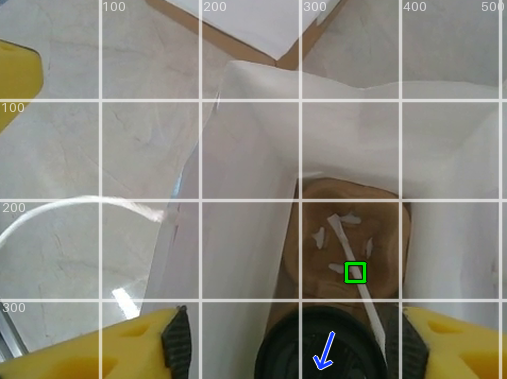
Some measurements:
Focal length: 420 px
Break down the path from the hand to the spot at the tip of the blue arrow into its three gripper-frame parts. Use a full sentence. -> The move that takes the tool tip to the spot at the tip of the blue arrow, in its own frame, is 2.3 cm to the right, 15.9 cm down and 11.7 cm forward.
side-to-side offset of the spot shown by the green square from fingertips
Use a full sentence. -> The lateral offset of the spot shown by the green square from the gripper fingertips is 6.6 cm to the right.
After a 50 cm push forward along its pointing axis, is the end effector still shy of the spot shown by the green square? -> no
